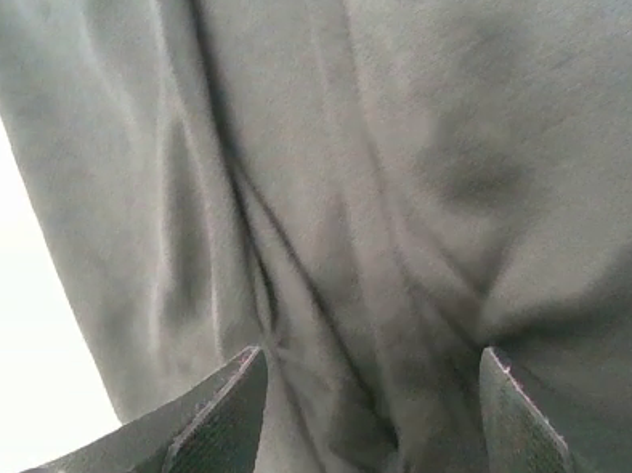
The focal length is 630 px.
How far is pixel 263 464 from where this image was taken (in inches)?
7.08

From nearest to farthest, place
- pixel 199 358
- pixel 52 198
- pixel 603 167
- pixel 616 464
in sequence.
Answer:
pixel 616 464 < pixel 603 167 < pixel 199 358 < pixel 52 198

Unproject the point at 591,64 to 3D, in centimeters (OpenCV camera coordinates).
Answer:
(5.6, -3.5, 12.6)

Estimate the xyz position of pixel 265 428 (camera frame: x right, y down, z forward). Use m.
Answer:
(-0.014, 0.054, 0.174)

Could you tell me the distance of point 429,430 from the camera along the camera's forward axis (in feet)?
0.51

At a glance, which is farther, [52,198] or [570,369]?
[52,198]

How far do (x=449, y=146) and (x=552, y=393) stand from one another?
6.1 centimetres

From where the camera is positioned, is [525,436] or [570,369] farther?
[570,369]

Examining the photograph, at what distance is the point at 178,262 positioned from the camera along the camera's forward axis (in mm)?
188

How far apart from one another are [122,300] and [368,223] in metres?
0.10

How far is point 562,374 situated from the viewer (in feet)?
0.46

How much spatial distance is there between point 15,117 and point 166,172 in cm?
7.6

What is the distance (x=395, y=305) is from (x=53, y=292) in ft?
0.47

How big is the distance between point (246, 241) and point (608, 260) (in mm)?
94

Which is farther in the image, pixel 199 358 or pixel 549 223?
pixel 199 358

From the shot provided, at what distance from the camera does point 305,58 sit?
0.17 metres

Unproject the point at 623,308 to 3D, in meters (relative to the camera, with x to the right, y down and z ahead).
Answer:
(0.066, 0.015, 0.129)

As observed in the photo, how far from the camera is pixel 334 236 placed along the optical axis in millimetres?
165

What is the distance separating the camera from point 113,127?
0.677ft

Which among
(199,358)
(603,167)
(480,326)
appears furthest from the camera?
(199,358)

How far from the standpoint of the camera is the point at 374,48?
0.490 ft

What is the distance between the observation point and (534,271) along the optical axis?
13.8cm

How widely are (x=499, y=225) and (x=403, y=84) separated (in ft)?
0.13
